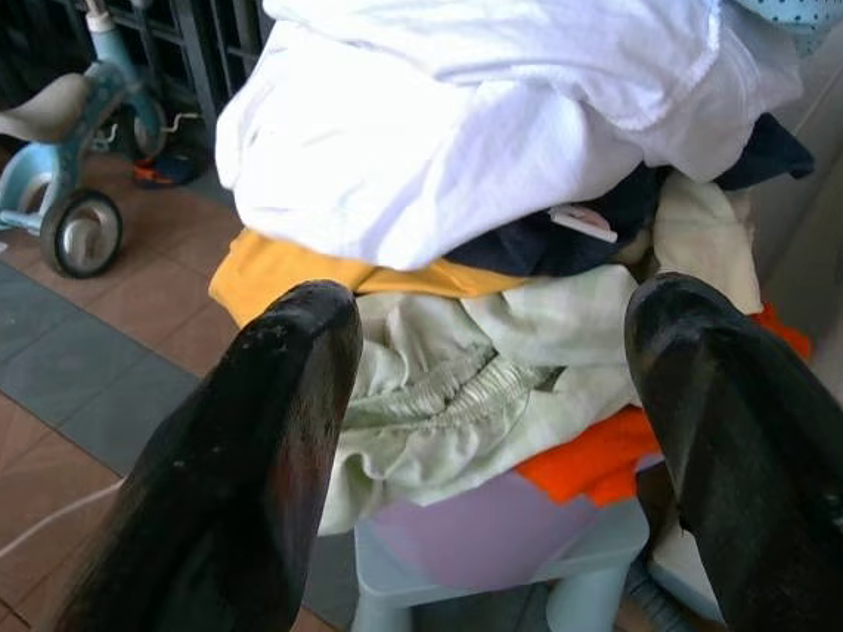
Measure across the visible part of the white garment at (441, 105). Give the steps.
Physical span ≈ 30.8 cm
Endpoints: (216, 131), (797, 65)
Apparent span = √((797 − 216)² + (131 − 65)²) = 585 px
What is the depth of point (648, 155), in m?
0.240
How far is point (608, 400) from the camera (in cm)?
28.6
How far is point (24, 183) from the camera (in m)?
1.130
